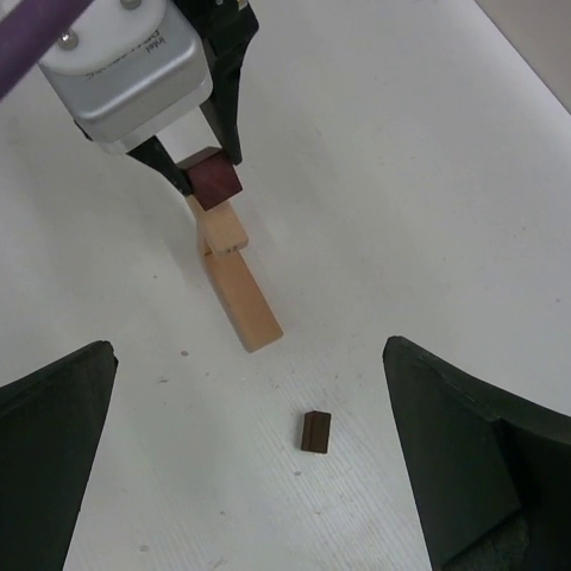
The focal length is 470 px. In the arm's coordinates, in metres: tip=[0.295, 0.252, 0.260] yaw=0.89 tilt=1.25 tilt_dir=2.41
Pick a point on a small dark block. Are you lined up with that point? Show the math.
Small dark block: pixel (317, 425)
Spot straight below the gripper: (218, 422)
Offset right in the image: about 0.073 m
Offset up in the image: about -0.004 m
Image right, in the arm's axes = (cos(yaw), sin(yaw)) = (cos(0.89), sin(0.89)) = (0.629, 0.777)
Image up, in the arm's axes = (-sin(yaw), cos(yaw)) = (-0.777, 0.629)
Move = offset right * image right + offset up * image up = 0.073 * (0.629, 0.777) + (-0.004) * (-0.777, 0.629) = (0.049, 0.054) m
New position = tip + move = (0.295, 0.252) + (0.049, 0.054) = (0.344, 0.306) m
Distance to move = sqrt(0.049^2 + 0.054^2) = 0.073 m
Lined up (within 0.02 m)? 0.073 >= 0.02, so no
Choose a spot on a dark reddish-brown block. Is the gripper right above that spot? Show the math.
Dark reddish-brown block: pixel (208, 169)
Spot straight below the gripper: (218, 422)
Offset right in the image: about -0.015 m
Offset up in the image: about 0.137 m
Image right, in the arm's axes = (cos(yaw), sin(yaw)) = (cos(0.89), sin(0.89)) = (0.629, 0.777)
Image up, in the arm's axes = (-sin(yaw), cos(yaw)) = (-0.777, 0.629)
Move = offset right * image right + offset up * image up = -0.015 * (0.629, 0.777) + 0.137 * (-0.777, 0.629) = (-0.116, 0.075) m
New position = tip + move = (0.295, 0.252) + (-0.116, 0.075) = (0.179, 0.327) m
Distance to move = sqrt((-0.116)^2 + 0.075^2) = 0.138 m
Lined up (within 0.02 m)? 0.138 >= 0.02, so no
